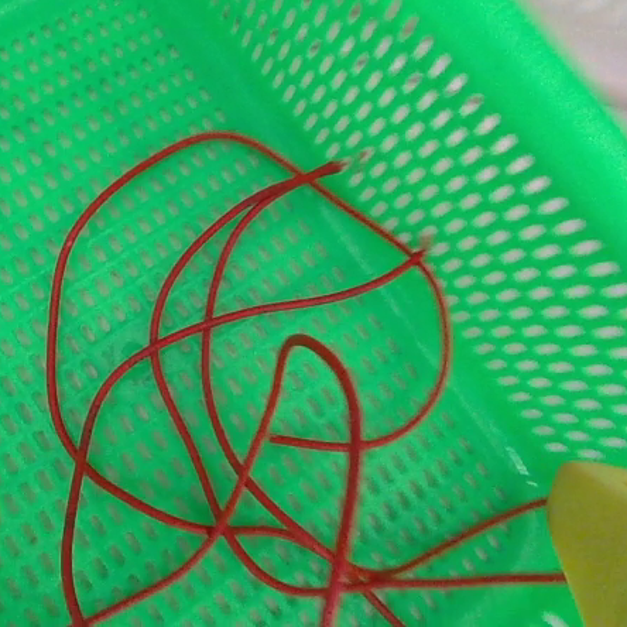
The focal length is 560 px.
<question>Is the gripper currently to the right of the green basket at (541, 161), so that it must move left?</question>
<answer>No.</answer>
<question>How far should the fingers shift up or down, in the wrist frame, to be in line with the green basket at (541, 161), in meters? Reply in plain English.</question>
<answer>Around 0.039 m up, I think.</answer>
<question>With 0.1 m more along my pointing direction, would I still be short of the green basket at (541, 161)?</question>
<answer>No.</answer>
